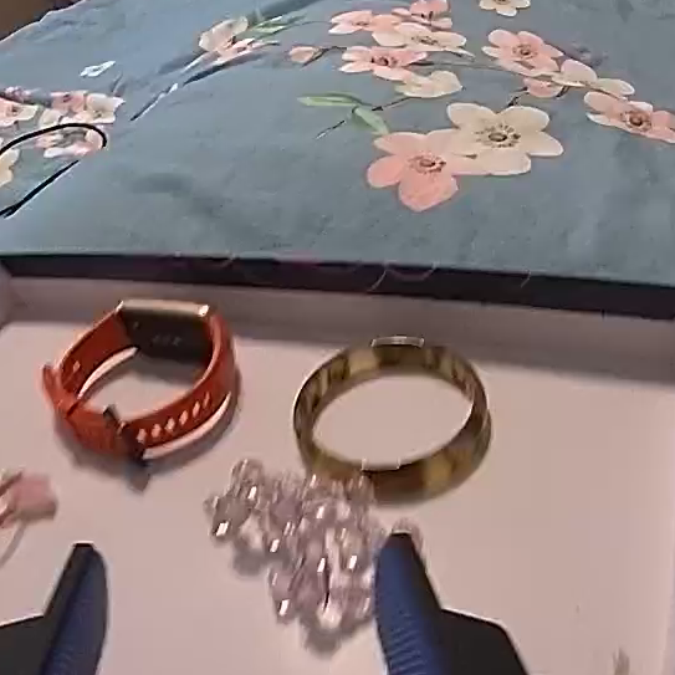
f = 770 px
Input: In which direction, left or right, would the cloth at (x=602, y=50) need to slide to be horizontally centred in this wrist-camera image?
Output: left
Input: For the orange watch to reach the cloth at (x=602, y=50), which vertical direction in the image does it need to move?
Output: up
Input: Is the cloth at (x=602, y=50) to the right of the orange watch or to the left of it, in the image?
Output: right
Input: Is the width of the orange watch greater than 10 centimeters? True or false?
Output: false
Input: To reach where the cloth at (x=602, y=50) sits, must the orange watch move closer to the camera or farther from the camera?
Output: farther
